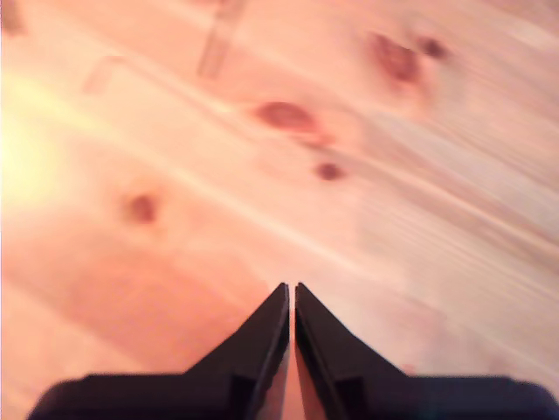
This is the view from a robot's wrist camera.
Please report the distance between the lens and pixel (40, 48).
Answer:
Close to 23.6 cm.
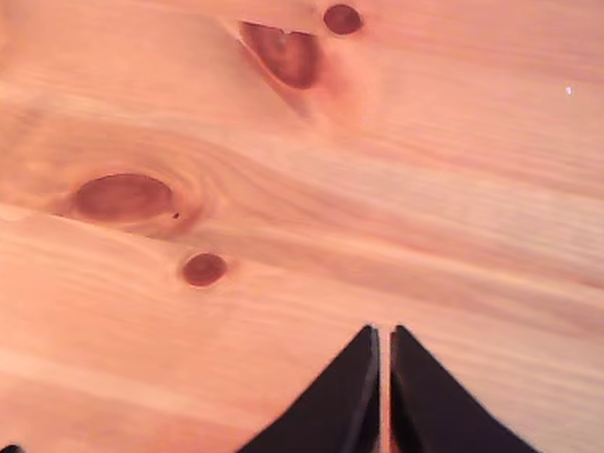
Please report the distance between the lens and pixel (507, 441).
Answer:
Close to 8.8 cm.
